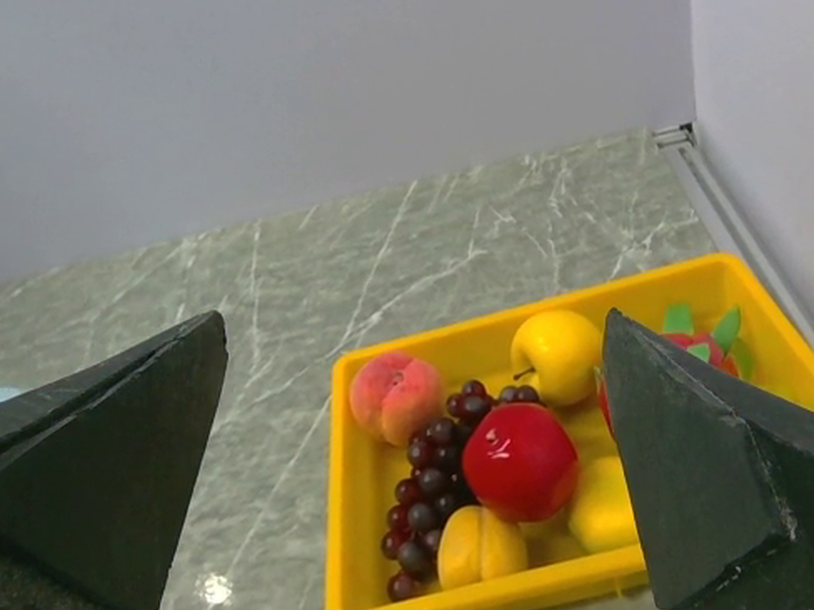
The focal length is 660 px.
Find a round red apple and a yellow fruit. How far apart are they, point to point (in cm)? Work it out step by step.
Round red apple: pixel (522, 462), depth: about 42.2 cm
Yellow fruit: pixel (481, 549), depth: about 43.2 cm
Difference in the image plane: about 6.6 cm
Depth difference = 43.2 - 42.2 = 1.0 cm
Distance = sqrt(difference in the image plane^2 + depth difference^2) = sqrt(6.6^2 + 1.0^2) = 6.7 cm
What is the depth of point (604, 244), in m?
0.725
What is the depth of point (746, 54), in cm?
65.5
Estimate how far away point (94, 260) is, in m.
1.013
